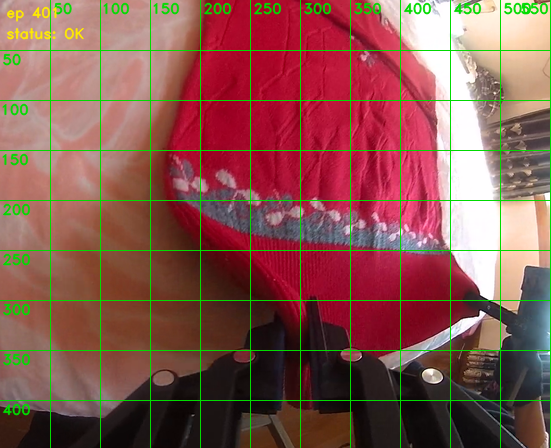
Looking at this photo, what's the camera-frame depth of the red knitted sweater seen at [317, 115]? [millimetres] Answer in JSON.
{"result_mm": 208}
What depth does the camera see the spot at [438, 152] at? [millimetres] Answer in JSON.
{"result_mm": 405}
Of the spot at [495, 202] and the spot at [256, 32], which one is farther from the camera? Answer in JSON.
{"result": "spot at [495, 202]"}
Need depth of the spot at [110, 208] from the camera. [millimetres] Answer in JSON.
{"result_mm": 115}
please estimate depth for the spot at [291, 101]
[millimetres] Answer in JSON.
{"result_mm": 192}
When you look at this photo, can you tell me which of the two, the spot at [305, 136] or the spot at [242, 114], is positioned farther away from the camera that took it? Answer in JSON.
{"result": "spot at [305, 136]"}
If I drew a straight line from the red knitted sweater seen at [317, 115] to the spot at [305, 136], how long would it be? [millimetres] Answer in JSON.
{"result_mm": 29}
